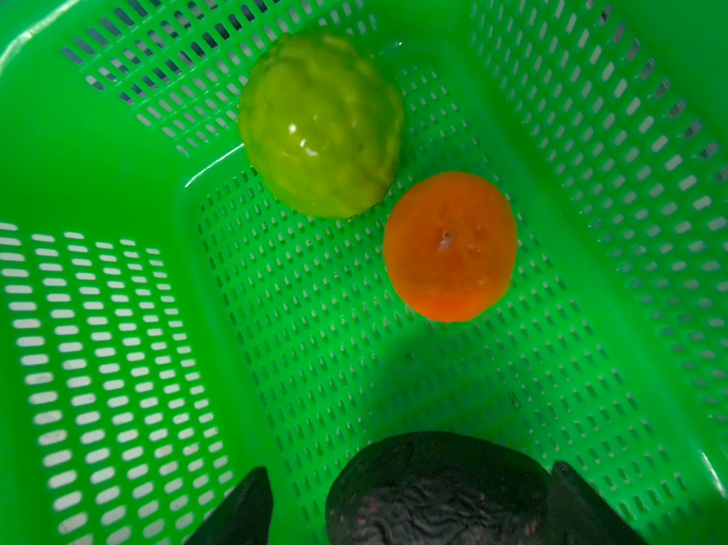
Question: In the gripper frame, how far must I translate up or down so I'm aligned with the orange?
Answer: up by 3.6 centimetres

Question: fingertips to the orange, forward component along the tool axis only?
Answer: 7.7 centimetres

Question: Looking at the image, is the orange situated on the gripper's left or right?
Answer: right

